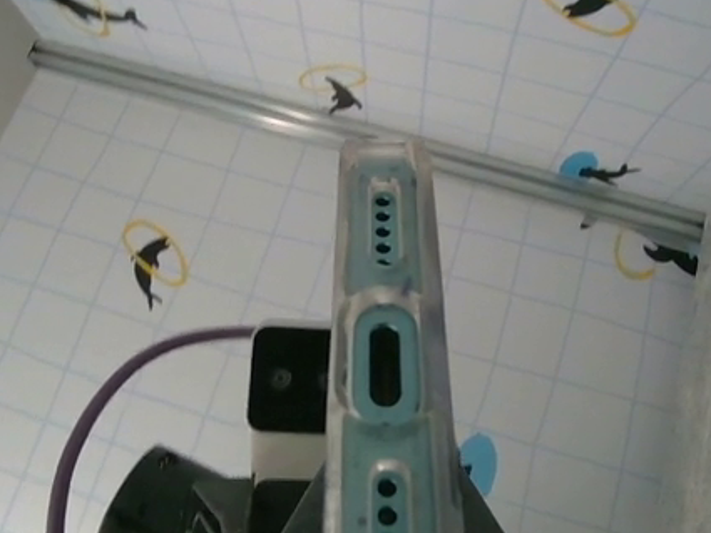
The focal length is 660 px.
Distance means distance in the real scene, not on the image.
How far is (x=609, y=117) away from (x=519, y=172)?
17.1 centimetres

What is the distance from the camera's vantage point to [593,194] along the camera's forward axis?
843 mm

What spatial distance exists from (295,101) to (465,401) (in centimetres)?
45.3

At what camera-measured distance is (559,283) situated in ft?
2.751

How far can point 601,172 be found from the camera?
81.3 centimetres

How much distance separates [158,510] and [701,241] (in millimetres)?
704

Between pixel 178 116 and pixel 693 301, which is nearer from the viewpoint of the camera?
pixel 693 301

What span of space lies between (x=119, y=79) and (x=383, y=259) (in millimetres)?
939

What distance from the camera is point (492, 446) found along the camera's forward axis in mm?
786

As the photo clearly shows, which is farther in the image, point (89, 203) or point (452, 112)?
point (89, 203)

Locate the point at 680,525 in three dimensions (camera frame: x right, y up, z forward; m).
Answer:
(0.316, -0.252, 0.629)

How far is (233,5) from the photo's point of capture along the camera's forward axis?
2.376ft

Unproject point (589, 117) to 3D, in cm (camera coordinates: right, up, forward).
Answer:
(25.9, 16.5, 71.0)

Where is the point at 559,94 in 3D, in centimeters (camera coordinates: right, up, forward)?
(21.8, 18.5, 68.7)

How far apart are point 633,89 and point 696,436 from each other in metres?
0.354

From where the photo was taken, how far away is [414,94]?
780mm

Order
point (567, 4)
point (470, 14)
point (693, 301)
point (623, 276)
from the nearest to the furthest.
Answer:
point (567, 4)
point (470, 14)
point (693, 301)
point (623, 276)

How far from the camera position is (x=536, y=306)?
83.1 cm

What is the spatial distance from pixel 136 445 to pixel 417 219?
0.800m

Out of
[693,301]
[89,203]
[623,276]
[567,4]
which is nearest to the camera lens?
[567,4]

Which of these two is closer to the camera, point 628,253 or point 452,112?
point 452,112

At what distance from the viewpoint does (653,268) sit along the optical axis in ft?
2.746

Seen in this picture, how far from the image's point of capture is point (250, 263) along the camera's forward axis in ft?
2.838
